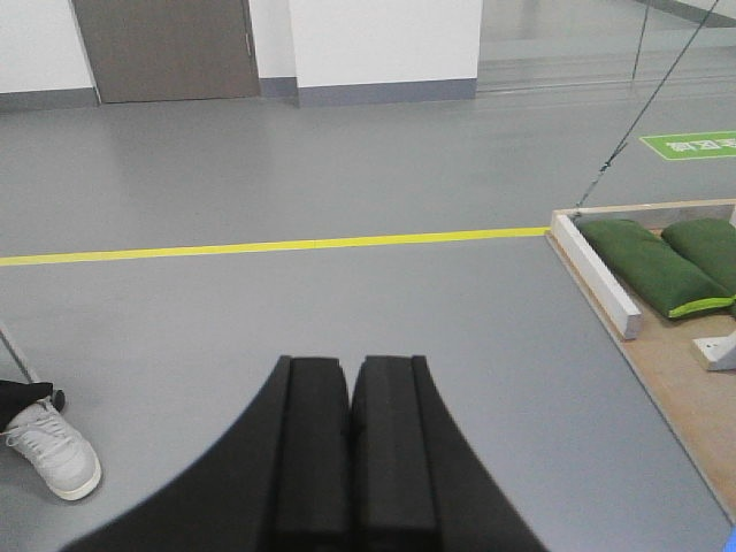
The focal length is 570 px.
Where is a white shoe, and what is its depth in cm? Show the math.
Location: (62, 457)
Opposite edges: (19, 413), (93, 489)
Size in pixels = sqrt((93 - 19)^2 + (489 - 413)^2) = 106 px
Real size ≈ 21.1 cm
Depth = focal length * real size / size in pixels = 570 * 21.1 / 106 = 113.5 cm
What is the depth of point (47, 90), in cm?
320.2
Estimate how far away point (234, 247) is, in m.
1.873
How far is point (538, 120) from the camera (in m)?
2.710
